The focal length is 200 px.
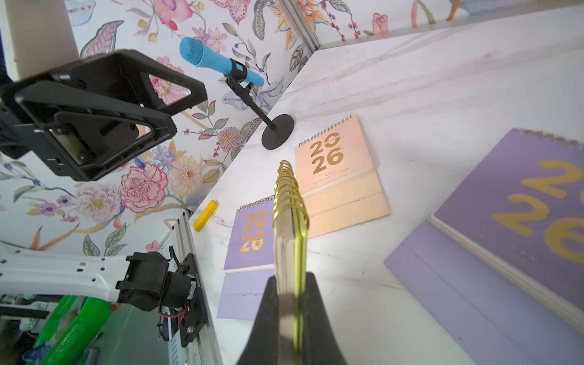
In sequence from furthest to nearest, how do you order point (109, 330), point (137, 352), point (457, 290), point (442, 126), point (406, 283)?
point (109, 330) → point (137, 352) → point (442, 126) → point (406, 283) → point (457, 290)

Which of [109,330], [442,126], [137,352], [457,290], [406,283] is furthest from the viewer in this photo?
[109,330]

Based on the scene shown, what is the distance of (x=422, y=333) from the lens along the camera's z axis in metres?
0.21

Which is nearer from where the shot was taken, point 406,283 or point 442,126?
point 406,283

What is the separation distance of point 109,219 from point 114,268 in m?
0.36

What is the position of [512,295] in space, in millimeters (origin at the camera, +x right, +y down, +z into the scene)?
(212, 105, 189)

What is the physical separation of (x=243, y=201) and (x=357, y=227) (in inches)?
12.31

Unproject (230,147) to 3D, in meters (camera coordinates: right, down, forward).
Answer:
(-0.202, -0.096, 0.758)

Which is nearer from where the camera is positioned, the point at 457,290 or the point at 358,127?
the point at 457,290

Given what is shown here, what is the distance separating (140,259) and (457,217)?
523 millimetres

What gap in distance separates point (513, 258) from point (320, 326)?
0.25 m

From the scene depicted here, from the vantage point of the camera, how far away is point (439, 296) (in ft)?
0.72

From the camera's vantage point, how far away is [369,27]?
1.853ft

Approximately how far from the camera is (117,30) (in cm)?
51.3

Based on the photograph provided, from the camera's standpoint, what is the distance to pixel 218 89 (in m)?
0.68

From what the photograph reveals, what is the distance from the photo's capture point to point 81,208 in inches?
23.32

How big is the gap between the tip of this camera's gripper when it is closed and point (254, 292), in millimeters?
313

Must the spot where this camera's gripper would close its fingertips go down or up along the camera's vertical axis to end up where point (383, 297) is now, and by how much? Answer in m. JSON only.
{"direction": "down", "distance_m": 0.088}

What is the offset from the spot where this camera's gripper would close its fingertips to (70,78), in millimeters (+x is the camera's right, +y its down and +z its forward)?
(-147, -112, 43)

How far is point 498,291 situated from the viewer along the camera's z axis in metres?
0.20

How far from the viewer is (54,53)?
0.15 meters

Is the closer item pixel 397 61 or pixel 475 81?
pixel 475 81

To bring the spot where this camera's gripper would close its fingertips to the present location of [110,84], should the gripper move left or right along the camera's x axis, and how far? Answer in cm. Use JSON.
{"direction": "left", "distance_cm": 14.4}

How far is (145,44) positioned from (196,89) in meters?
0.53

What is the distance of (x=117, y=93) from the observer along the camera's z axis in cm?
17.8

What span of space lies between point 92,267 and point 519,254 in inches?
23.36

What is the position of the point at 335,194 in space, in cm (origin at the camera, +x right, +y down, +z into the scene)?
(8.8, 3.2, 36.2)
